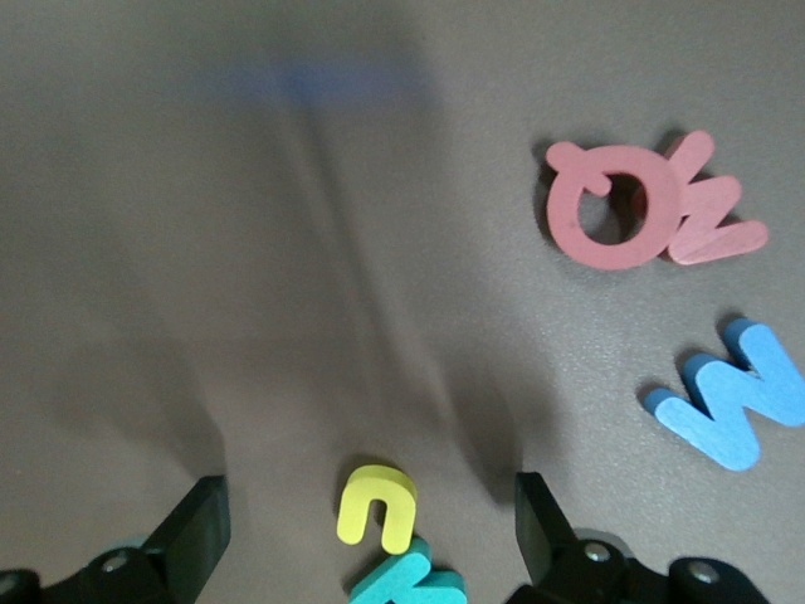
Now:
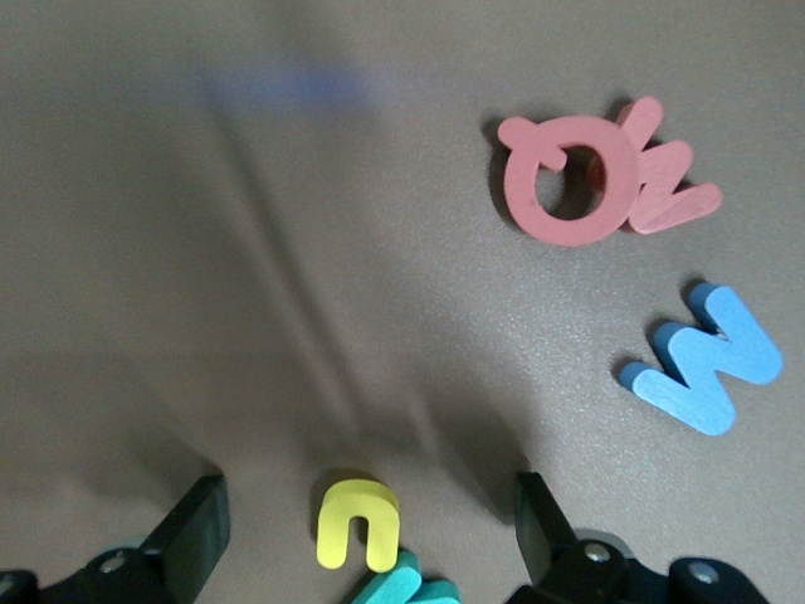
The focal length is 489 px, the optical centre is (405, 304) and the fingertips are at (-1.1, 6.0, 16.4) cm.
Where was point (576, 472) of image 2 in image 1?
[591, 488]
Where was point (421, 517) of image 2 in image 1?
[437, 509]
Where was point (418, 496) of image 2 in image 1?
[436, 488]
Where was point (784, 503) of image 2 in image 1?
out of view
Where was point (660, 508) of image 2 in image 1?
[673, 535]
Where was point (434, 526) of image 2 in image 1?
[448, 519]
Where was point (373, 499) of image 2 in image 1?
[393, 485]
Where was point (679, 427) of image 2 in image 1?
[701, 457]
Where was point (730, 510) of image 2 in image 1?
[746, 548]
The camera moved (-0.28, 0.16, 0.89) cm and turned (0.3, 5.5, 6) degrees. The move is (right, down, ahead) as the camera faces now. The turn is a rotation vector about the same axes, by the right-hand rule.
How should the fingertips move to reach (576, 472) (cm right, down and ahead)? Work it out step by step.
In image 1: (591, 488)
Lens distortion: small
Without the rotation = (591, 488) rotated by (-0.3, -5.5, -6) degrees = (557, 467)
Disparity in x = 557 − 576 = -19 px
Pixels from centre = 557 − 405 = 152 px
Depth = (focal length × move right − pixels from centre × move ahead) ÷ disparity = (489 × (-0.28) − 152 × 0.89) ÷ (-19) = (-136.92 − 135.28) ÷ (-19) = -272.2 ÷ (-19) = 14.3 cm
Right of the camera = (x − centre x) × depth ÷ focal length = (576 − 405) × 14.3 ÷ 489 = 5.0 cm
Down from the camera = (y − centre y) × depth ÷ focal length = (472 − 304) × 14.3 ÷ 489 = 4.9 cm
From the fingertips = (right, down, depth) − fingertips = (5.0, 4.9, 14.3) − (-1.1, 6.0, 16.4) = (6.1, -1.1, -2.1) cm
Between the fingers? no
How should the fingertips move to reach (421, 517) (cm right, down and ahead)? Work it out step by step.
In image 1: (437, 509)
Lens distortion: small
Without the rotation = (437, 509) rotated by (-0.3, -5.5, -6) degrees = (411, 509)
Disparity in x = 411 − 421 = -10 px
Pixels from centre = 411 − 405 = 6 px
Depth = (focal length × move right − pixels from centre × move ahead) ÷ disparity = (489 × (-0.28) − 6 × 0.89) ÷ (-10) = (-136.92 − 5.34) ÷ (-10) = -142.26 ÷ (-10) = 14.2 cm
Right of the camera = (x − centre x) × depth ÷ focal length = (421 − 405) × 14.2 ÷ 489 = 0.5 cm
Down from the camera = (y − centre y) × depth ÷ focal length = (517 − 304) × 14.2 ÷ 489 = 6.2 cm
From the fingertips = (right, down, depth) − fingertips = (0.5, 6.2, 14.2) − (-1.1, 6.0, 16.4) = (1.6, 0.2, -2.2) cm
Between the fingers? yes
